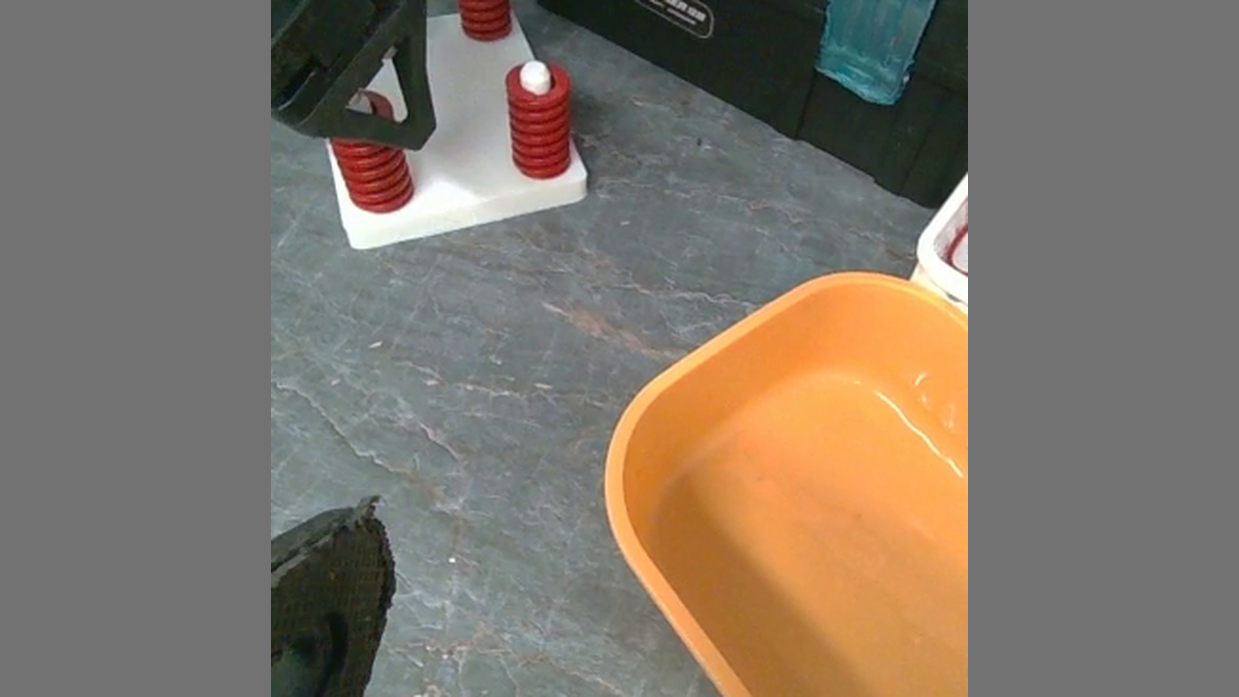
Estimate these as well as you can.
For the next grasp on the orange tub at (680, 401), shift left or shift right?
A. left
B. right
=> A
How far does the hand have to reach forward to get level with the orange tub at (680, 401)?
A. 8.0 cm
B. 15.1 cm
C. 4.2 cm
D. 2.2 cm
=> B
